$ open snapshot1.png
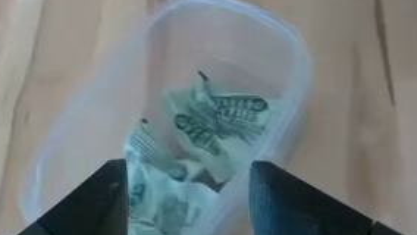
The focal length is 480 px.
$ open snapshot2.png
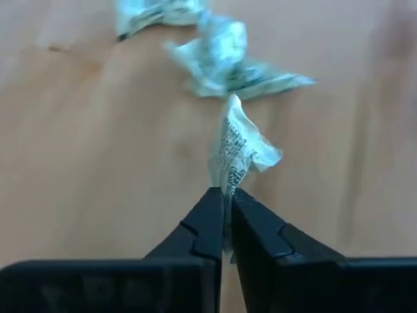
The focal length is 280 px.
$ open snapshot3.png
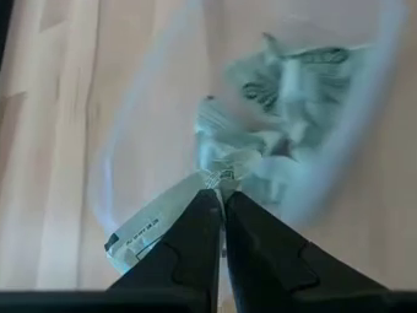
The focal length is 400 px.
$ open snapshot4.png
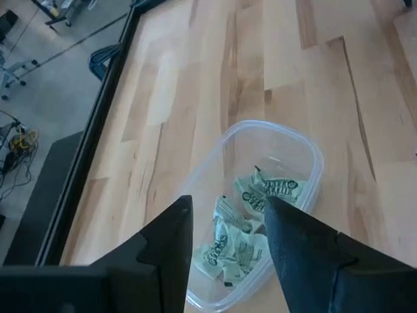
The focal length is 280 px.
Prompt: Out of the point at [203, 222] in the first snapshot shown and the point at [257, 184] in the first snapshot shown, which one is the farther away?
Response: The point at [203, 222] in the first snapshot shown sits farther back.

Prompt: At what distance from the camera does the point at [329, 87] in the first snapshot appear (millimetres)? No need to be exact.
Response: Its depth is about 243 mm.

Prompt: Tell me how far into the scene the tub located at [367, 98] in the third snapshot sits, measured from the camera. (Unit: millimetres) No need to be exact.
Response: It's roughly 170 mm from the lens.

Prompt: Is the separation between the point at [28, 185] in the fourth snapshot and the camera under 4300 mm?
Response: Yes

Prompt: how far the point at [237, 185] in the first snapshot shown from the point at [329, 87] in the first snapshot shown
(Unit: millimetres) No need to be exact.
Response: They're about 73 mm apart.

